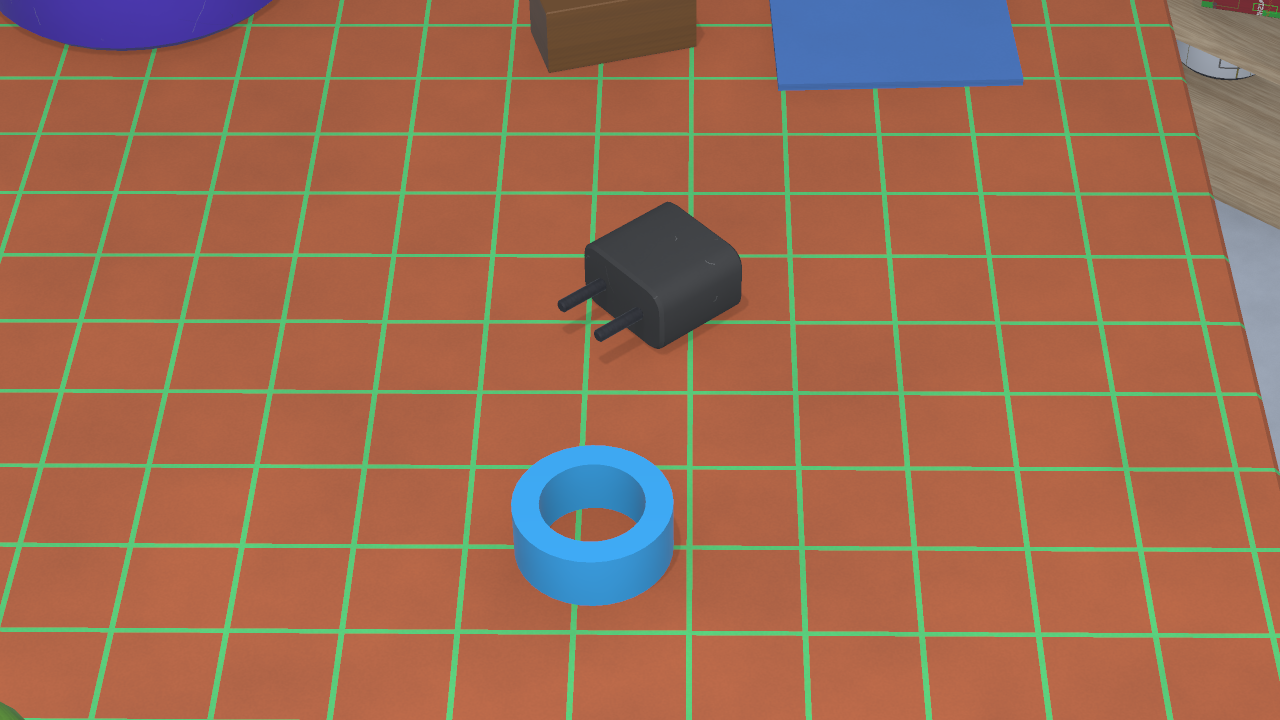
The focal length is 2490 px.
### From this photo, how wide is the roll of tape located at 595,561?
1.9in

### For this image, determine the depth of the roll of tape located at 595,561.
28.6in

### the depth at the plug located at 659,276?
31.8in

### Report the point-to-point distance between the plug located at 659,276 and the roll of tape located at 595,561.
4.7in

